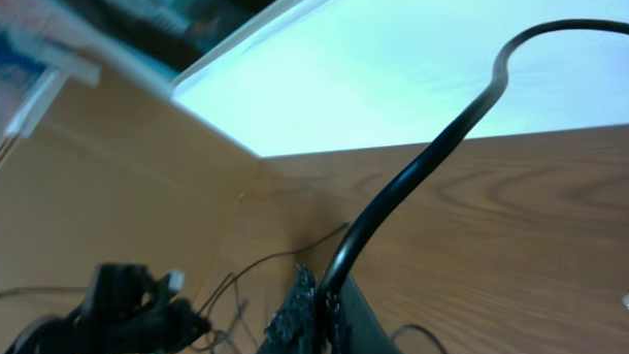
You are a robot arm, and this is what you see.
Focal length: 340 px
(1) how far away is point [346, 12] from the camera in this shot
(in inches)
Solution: Point [346, 12] sits about 17.8 inches away.
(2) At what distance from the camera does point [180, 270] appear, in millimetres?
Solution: Somewhere near 1019 millimetres.
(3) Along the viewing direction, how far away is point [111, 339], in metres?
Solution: Approximately 0.444 metres.
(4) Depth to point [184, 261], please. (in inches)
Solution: 40.3 inches from the camera.
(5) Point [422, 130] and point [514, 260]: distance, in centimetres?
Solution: Roughly 27.5 centimetres.
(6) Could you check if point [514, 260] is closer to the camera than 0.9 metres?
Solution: Yes.
